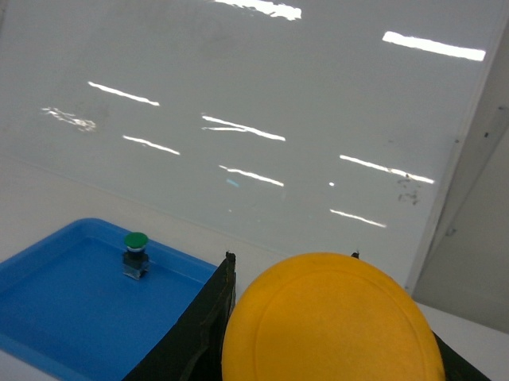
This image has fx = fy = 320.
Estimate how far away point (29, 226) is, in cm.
60.5
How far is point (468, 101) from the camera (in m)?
0.614
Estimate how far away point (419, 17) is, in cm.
62.8
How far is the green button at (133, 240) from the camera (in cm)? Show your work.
True span ~ 3.7 cm
Endpoints: (124, 240), (148, 240)
Span in the image = 148 - 124 = 24 px
Distance = focal length * true span / span in the image = 320 * 3.7 / 24 = 49.3 cm
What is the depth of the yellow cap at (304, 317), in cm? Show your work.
True span ~ 4.0 cm
Endpoints: (231, 317), (423, 317)
Span in the image = 423 - 231 = 192 px
Distance = focal length * true span / span in the image = 320 * 4.0 / 192 = 6.7 cm
